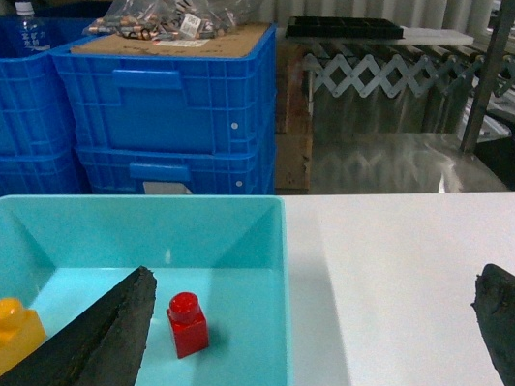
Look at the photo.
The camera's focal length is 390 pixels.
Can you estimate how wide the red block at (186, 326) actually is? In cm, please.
approx. 3.1 cm

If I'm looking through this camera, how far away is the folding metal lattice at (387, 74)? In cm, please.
approx. 151.6 cm

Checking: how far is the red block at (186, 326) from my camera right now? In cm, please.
approx. 35.4 cm

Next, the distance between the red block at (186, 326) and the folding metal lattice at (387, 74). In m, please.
approx. 1.396 m

